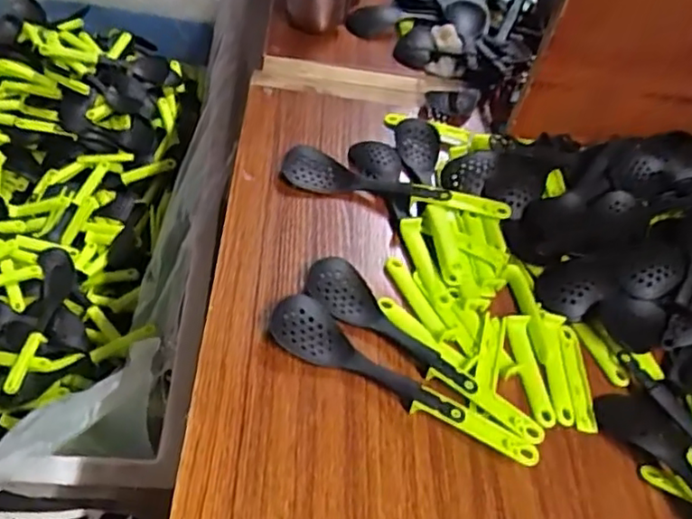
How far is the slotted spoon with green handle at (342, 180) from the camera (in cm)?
49.1
